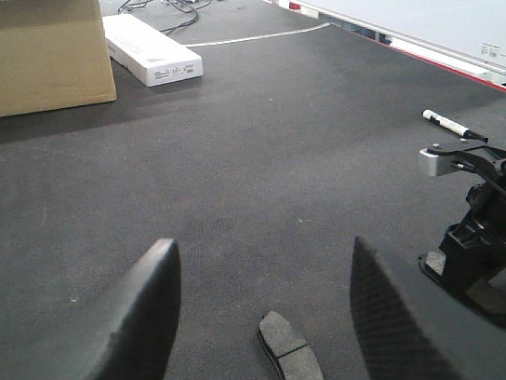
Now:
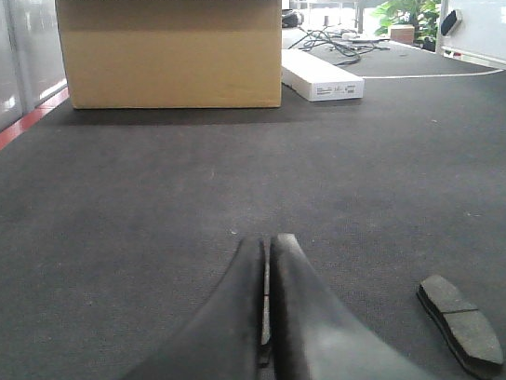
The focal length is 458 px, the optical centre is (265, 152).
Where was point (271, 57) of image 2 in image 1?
[95, 50]
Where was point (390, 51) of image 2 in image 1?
[227, 3]
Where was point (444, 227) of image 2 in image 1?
[280, 242]
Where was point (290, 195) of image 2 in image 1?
[133, 230]
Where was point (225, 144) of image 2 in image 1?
[56, 167]
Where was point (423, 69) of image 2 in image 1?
[260, 26]
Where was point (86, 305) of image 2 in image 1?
out of view
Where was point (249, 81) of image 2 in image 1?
[75, 78]
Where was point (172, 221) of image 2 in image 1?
[2, 298]
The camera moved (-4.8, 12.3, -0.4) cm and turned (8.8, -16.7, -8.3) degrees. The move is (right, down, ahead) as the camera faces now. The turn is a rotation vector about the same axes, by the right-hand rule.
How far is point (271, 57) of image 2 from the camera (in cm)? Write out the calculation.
Same point in image 1: (95, 50)
Lens distortion: small
Without the rotation = (95, 50) rotated by (-8.8, 16.7, 8.3) degrees = (248, 114)
Parallax in y = 114 − 57 = 57 px
Pixels from centre = 114 − 152 = -38 px
Depth = (focal length × move down − pixels from centre × move ahead) ÷ parallax = (458 × 12.3 − (-38) × (-0.4)) ÷ 57 = (5633.4 − 15.2) ÷ 57 = 5618.2 ÷ 57 = 98.6 cm
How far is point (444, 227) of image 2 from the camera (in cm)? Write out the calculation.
Same point in image 1: (280, 242)
Lens distortion: small
Without the rotation = (280, 242) rotated by (-8.8, 16.7, 8.3) degrees = (402, 337)
Parallax in y = 337 − 227 = 110 px
Pixels from centre = 337 − 152 = 185 px
Depth = (focal length × move down − pixels from centre × move ahead) ÷ parallax = (458 × 12.3 − 185 × (-0.4)) ÷ 110 = (5633.4 − (-74)) ÷ 110 = 5707.4 ÷ 110 = 51.9 cm
